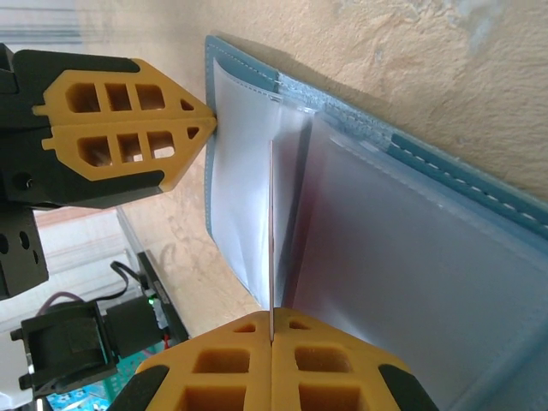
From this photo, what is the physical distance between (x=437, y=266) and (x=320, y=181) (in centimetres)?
4.0

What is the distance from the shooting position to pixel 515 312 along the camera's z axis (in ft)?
0.200

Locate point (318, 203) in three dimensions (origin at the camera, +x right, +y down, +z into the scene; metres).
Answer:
(0.014, 0.000, 0.103)

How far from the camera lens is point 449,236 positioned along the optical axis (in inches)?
2.69

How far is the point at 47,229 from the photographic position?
0.615m

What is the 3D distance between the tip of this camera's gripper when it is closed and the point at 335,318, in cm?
2.6

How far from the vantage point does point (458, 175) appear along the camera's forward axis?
0.215 ft

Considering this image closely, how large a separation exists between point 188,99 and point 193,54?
35mm

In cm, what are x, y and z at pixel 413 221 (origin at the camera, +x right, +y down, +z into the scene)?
(3.2, 0.4, 7.5)

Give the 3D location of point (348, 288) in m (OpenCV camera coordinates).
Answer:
(0.023, 0.025, 0.100)

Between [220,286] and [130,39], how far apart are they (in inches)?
7.51

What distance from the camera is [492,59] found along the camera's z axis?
57mm

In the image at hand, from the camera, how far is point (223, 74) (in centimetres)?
13.1

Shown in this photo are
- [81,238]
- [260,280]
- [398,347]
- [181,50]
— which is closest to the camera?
[398,347]

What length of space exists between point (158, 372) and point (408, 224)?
6.0cm

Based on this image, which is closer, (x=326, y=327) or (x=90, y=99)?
(x=326, y=327)

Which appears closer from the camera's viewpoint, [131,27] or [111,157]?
[111,157]

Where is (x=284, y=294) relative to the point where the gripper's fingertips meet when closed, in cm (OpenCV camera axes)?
(0.4, 0.2, 4.0)

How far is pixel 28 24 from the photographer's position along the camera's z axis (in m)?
0.467

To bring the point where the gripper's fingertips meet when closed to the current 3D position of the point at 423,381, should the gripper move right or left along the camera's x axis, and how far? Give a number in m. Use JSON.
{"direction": "right", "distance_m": 0.038}

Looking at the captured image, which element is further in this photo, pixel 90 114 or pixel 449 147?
pixel 90 114

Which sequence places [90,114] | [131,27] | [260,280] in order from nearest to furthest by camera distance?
[90,114] → [260,280] → [131,27]

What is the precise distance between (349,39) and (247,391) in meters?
0.079

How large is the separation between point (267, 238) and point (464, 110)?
0.281ft

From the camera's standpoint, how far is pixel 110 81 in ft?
0.401

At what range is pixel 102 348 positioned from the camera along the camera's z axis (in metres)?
0.357

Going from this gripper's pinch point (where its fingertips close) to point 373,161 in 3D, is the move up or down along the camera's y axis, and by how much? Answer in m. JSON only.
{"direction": "up", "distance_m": 0.044}
